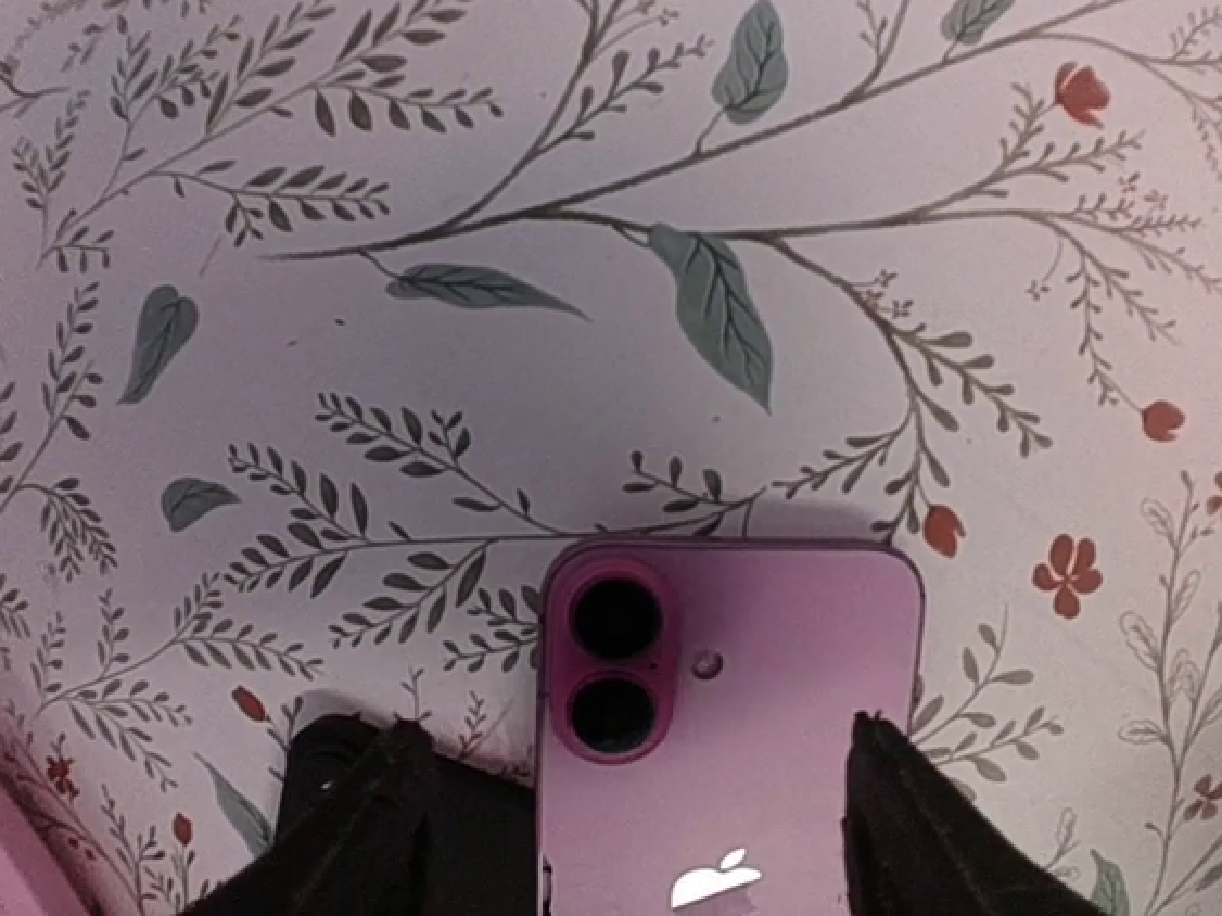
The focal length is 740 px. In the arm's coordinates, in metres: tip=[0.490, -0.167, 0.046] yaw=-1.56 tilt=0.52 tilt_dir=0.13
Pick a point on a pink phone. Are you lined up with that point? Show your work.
Pink phone: pixel (713, 671)
Where the gripper would land: (654, 691)
Offset right in the picture ≈ 0.010 m
Offset up in the picture ≈ 0.000 m
Picture right, in the arm's axes = (cos(yaw), sin(yaw)) = (cos(-1.56), sin(-1.56)) = (0.011, -1.000)
Picture up, in the arm's axes = (-sin(yaw), cos(yaw)) = (1.000, 0.011)
Move = offset right × picture right + offset up × picture up = 0.010 × (0.011, -1.000) + 0.000 × (1.000, 0.011) = (0.000, -0.010) m
Goal = tip + move = (0.490, -0.167) + (0.000, -0.010) = (0.490, -0.177) m
Length of the move = √(0.000² + (-0.010)²) = 0.010 m
Lined up (within 0.02 m)? 0.010 < 0.02, so yes
